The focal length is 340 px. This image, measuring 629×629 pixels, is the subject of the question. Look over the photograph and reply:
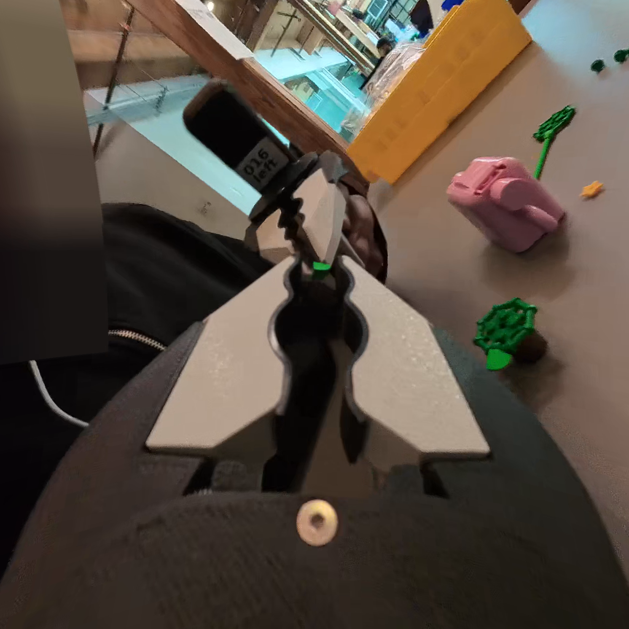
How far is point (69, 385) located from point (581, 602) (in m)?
0.279

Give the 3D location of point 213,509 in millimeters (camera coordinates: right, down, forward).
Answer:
(-15, 29, 54)

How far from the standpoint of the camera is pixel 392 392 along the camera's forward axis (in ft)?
0.249

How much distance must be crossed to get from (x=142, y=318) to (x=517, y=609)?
11.71 inches

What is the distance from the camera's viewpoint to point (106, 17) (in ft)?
10.621

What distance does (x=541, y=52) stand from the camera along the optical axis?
36.6cm

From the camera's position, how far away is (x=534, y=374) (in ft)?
0.484

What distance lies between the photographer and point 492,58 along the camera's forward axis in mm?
436

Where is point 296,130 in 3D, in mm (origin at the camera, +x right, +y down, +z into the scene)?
(-107, -1063, 1870)

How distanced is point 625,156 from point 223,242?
0.376 meters

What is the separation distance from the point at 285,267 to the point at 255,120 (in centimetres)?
17.8

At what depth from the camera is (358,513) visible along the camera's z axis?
0.175ft

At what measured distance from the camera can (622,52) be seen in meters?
0.220

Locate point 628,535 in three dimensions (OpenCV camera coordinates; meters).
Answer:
(0.086, 0.060, 0.097)

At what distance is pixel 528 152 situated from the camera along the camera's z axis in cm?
26.0

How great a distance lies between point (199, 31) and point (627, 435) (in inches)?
88.59

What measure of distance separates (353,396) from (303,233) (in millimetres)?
112

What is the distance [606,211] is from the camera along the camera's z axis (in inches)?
6.42
